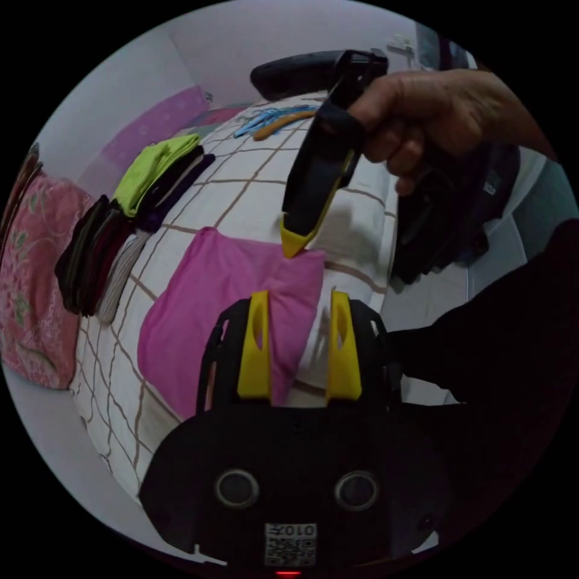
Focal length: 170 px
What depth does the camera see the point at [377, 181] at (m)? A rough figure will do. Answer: ~0.33 meters
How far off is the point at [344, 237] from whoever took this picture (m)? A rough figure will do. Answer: ~0.30 meters
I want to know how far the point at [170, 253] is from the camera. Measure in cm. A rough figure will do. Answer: ~38 centimeters
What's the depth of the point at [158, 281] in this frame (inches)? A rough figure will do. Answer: ~14 inches
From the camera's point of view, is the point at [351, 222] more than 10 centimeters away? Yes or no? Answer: yes
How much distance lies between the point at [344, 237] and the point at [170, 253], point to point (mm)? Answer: ~433 millimeters
